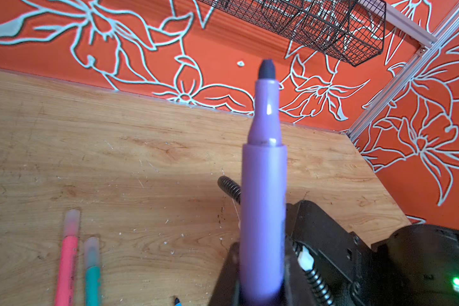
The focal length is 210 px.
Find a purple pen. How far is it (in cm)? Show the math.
Position in the image: (264, 151)
Edges: (241, 183), (286, 184)
Size in the image = √((286 − 241)² + (184 − 183)²) = 45 px
Physical size ≈ 1.4 cm
Depth = focal length × physical size ÷ size in the image = 210 × 1.4 ÷ 45 = 6.5 cm
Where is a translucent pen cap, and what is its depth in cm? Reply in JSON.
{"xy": [91, 245], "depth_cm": 28.0}
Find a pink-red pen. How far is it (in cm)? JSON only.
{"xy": [63, 300], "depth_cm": 23.3}
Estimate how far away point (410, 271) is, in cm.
14.7
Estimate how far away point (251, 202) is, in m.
0.064
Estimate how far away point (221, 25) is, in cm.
49.7
